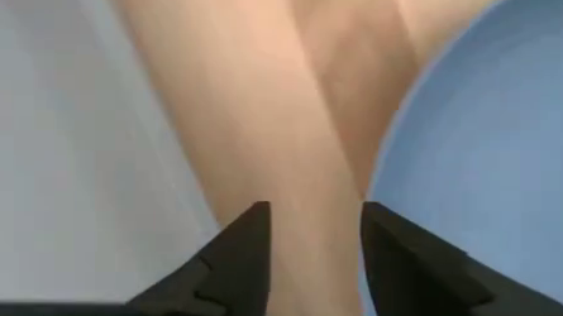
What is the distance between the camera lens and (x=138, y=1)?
0.175 meters

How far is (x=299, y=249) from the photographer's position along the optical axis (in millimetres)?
190

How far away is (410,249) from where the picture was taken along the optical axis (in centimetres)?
7.7

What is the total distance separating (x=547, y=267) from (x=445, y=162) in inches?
3.19

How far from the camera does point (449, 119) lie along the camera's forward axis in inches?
6.63

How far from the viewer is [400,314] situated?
0.080 metres

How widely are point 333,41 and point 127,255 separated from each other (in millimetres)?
132

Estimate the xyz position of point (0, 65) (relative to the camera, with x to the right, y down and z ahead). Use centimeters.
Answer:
(-11.7, -3.9, 16.7)

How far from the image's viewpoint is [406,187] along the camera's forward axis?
0.163m

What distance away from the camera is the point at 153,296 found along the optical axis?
0.061 metres

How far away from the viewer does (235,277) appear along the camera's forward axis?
7.0 centimetres

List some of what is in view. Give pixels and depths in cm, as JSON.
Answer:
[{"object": "plate", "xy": [530, 168], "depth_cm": 18.8}]

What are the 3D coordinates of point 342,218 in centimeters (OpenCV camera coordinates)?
(2.8, 2.8, 19.1)

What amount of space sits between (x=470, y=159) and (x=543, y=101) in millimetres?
44

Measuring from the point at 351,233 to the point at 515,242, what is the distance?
7.6cm

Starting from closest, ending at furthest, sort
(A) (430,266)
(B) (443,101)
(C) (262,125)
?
(A) (430,266), (B) (443,101), (C) (262,125)

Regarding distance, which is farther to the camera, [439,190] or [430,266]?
[439,190]

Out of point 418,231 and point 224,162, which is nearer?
point 418,231
